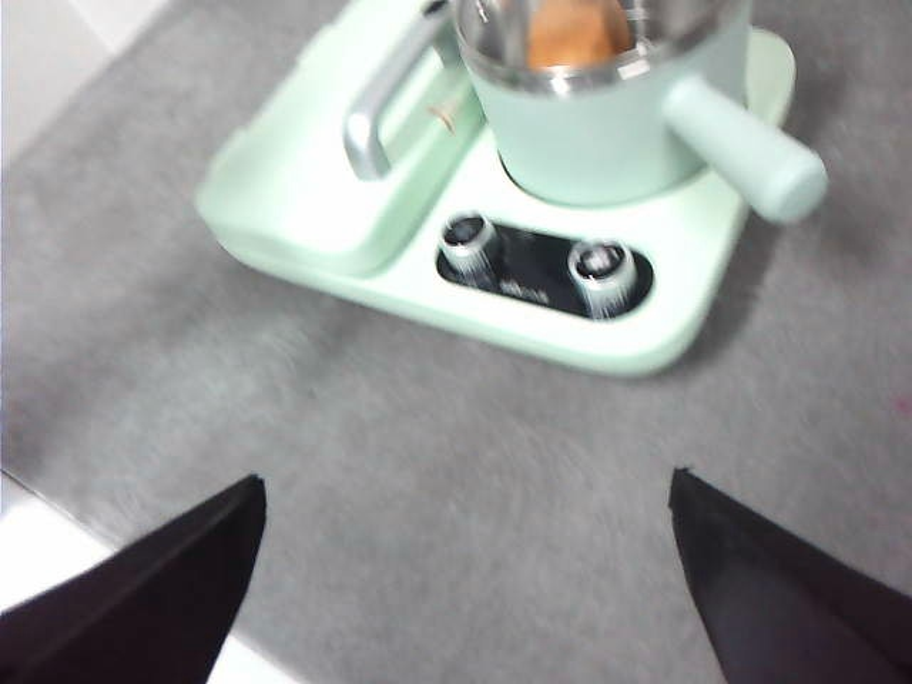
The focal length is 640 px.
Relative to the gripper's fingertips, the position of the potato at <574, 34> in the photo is higher.
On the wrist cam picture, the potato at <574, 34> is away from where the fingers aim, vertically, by 3.9 inches up.
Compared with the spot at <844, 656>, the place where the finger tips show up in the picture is higher.
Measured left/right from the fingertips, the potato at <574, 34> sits 2.2 inches to the right.
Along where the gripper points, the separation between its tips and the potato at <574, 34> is 10.6 inches.
